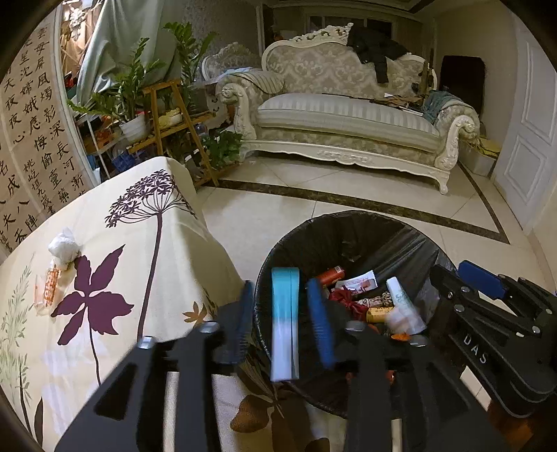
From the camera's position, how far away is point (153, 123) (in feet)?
2.819

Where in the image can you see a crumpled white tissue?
(62, 245)

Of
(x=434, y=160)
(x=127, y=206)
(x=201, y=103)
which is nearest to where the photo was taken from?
(x=127, y=206)

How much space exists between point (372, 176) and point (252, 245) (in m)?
0.984

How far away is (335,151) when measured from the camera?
1337 mm

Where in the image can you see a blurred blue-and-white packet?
[285,323]

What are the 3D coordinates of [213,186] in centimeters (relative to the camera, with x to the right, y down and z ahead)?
(-45.9, -32.3, 137.0)

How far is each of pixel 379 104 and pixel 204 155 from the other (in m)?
1.231

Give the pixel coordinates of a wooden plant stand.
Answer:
(173, 125)

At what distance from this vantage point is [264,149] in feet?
4.814

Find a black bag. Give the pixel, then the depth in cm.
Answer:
(348, 236), 32.1 cm

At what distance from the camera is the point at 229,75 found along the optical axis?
1147mm

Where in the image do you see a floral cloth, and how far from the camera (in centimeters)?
(115, 278), 15.0 centimeters

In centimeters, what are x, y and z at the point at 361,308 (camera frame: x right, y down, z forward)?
(11.1, 10.4, 26.9)

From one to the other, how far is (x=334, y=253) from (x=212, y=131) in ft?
7.371

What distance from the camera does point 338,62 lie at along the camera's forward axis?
4.377 ft

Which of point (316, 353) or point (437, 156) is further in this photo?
point (437, 156)

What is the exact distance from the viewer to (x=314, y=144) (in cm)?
134.7

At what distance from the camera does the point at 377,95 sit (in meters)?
1.393

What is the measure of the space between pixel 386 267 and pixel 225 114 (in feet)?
8.694

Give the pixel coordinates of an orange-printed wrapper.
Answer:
(48,288)

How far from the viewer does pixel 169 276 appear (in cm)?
15.2

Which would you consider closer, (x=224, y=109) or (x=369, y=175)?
(x=369, y=175)
